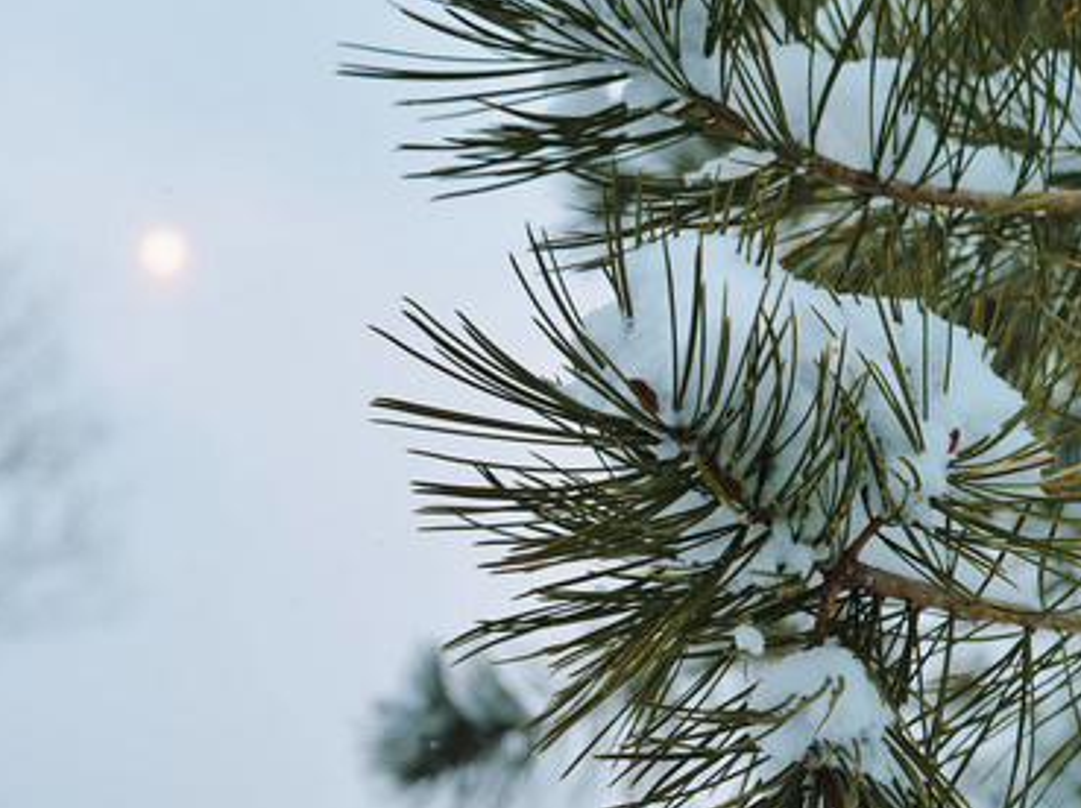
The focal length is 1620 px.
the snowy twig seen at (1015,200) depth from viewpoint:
43.4 cm
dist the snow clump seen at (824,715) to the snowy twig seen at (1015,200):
16.1 cm
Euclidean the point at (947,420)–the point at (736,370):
5.2 cm
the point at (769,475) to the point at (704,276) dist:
4.7 cm
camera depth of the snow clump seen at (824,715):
35.8 cm
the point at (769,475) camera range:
34.8 cm
